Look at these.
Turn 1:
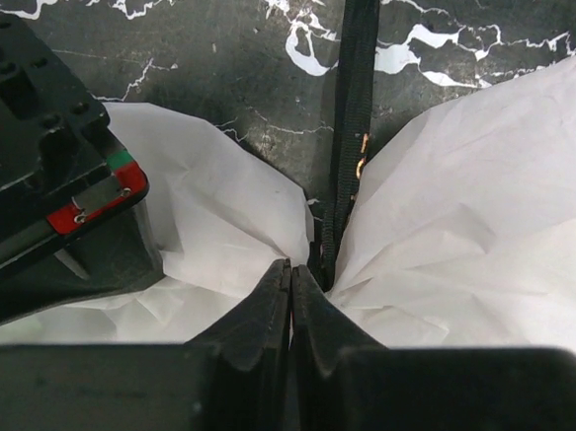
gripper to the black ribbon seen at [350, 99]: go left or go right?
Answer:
right
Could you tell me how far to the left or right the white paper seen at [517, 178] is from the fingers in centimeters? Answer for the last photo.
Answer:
right by 5.5 cm
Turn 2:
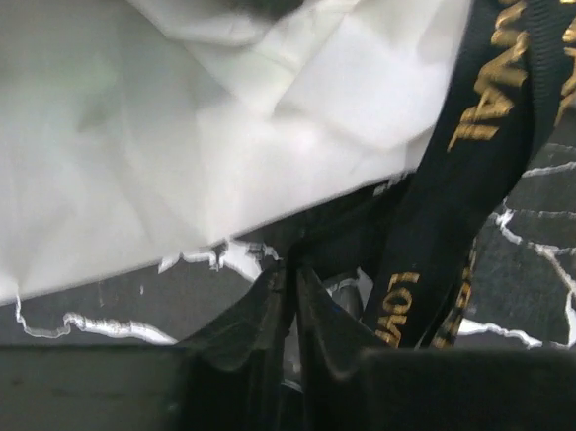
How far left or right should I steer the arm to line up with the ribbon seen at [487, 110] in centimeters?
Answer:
right by 4.4 cm
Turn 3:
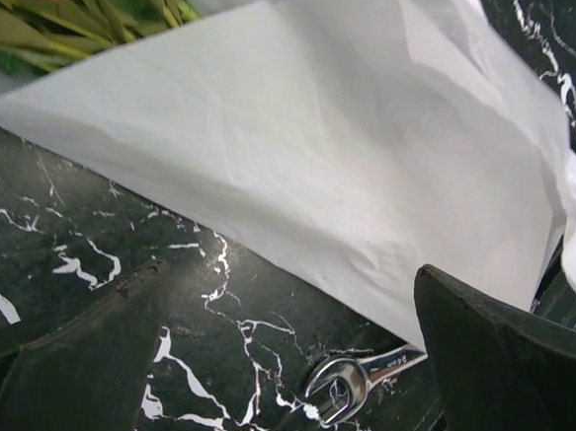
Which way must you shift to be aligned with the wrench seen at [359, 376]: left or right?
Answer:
right
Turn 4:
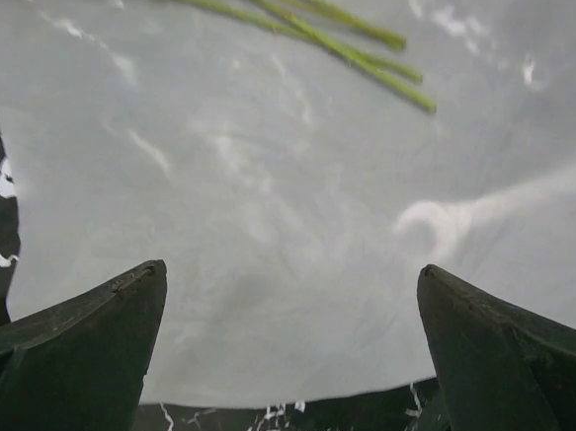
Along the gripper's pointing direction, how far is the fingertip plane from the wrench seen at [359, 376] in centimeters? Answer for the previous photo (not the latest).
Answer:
2.8 cm
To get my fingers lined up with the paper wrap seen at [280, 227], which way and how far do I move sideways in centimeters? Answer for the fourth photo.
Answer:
left by 1.0 cm
